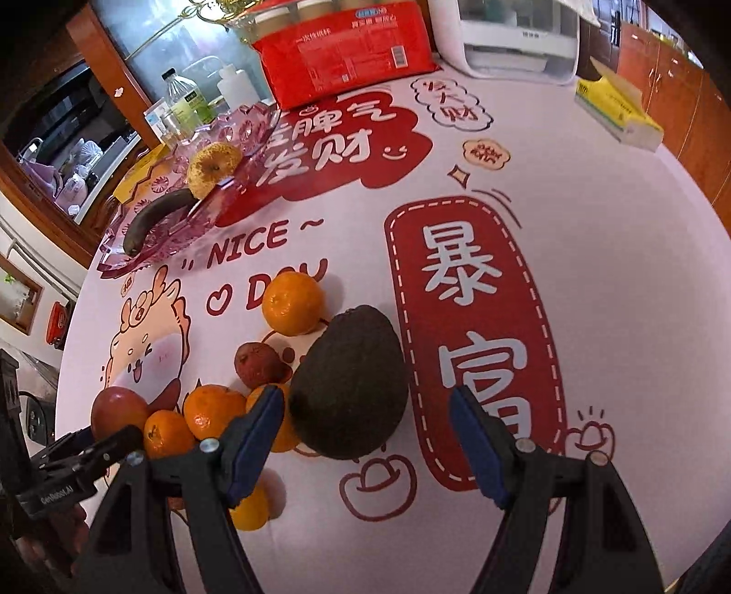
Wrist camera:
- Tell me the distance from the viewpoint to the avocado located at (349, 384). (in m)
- ~0.114 m.
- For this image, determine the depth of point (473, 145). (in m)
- ~0.236 m.
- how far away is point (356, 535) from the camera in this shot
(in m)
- ~0.126 m.
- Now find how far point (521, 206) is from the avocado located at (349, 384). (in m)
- ~0.196 m.
